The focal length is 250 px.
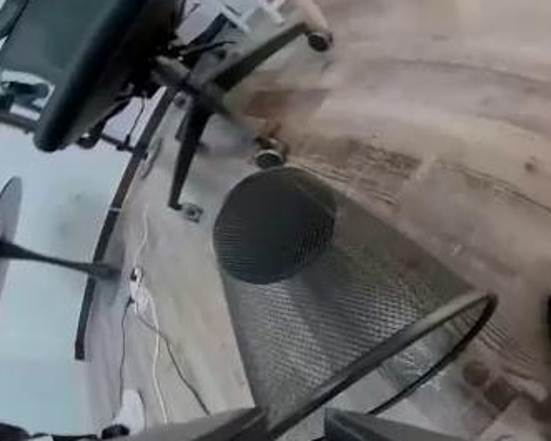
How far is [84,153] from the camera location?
1639 mm

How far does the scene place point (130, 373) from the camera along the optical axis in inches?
34.17

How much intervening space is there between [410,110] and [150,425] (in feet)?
3.719

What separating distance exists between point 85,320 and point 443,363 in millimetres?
2684

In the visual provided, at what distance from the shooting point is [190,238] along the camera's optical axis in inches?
31.26

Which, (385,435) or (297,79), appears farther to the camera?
(297,79)

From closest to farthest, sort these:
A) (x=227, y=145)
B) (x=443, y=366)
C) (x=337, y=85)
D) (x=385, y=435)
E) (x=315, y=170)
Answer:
(x=385, y=435)
(x=443, y=366)
(x=315, y=170)
(x=337, y=85)
(x=227, y=145)

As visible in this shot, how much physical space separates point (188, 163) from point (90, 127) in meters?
0.292

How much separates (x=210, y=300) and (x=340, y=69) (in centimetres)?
65.4

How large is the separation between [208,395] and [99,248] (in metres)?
1.901

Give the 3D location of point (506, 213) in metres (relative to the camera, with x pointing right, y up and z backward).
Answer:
(0.282, 0.026, -0.245)

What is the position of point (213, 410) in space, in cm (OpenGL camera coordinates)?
(-15.1, -41.9, -45.7)

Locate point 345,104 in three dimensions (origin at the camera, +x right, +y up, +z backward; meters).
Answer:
(0.143, 0.253, -0.528)

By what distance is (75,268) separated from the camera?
1319 millimetres

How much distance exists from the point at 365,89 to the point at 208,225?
1.736 ft

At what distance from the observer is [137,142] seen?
1.840m

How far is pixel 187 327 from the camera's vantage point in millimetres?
642

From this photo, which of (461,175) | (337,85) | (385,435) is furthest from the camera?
(337,85)

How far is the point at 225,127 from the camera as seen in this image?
92.4 cm

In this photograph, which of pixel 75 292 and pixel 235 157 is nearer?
pixel 235 157

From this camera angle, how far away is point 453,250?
276 mm

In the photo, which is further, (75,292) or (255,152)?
(75,292)

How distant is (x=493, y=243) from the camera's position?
24.5 centimetres
